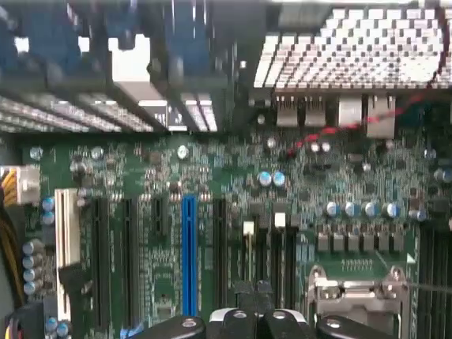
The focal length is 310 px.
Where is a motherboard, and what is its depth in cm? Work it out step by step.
Position in the image: (167, 219)
Edges: (23, 250), (418, 235)
Apparent size = √((418 - 23)² + (250 - 235)²) = 395 px
Physical size ≈ 27.2 cm
Depth = focal length × physical size / apparent size = 310 × 27.2 / 395 = 21.3 cm
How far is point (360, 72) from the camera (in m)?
0.148
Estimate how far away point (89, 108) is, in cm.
14.0
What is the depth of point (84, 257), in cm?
21.5
